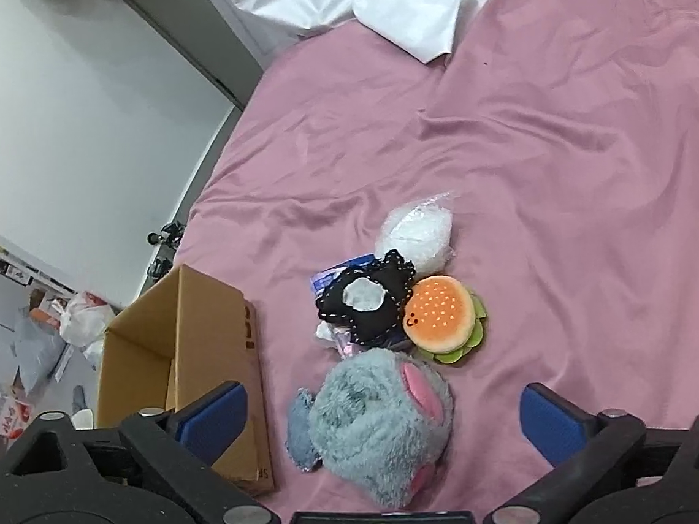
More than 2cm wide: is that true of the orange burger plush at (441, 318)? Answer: Yes
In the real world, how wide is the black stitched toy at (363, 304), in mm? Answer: About 53mm
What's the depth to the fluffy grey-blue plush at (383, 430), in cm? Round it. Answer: About 24cm
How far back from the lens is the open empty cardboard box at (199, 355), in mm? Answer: About 341mm
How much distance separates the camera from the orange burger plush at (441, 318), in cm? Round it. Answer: About 29cm
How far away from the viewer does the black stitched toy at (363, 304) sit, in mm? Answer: About 296mm
